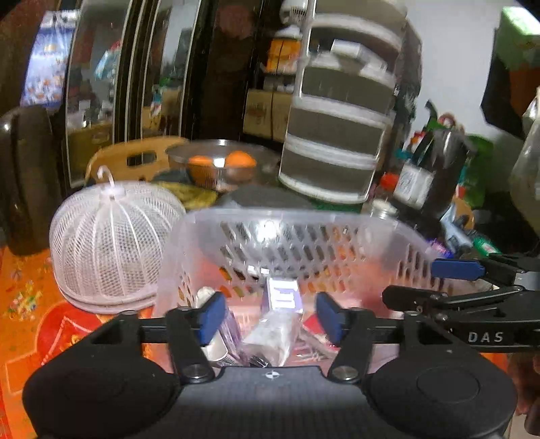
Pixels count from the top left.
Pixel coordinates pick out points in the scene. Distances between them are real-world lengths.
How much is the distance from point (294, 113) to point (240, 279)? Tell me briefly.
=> Around 0.423 meters, point to point.
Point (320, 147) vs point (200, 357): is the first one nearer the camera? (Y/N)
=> N
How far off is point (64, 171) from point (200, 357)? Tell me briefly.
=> My estimate is 0.990 meters.
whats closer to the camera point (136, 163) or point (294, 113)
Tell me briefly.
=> Point (294, 113) is closer to the camera.
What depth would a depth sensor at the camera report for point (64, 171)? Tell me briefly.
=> Roughly 0.667 meters.
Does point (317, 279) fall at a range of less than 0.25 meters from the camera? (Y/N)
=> N
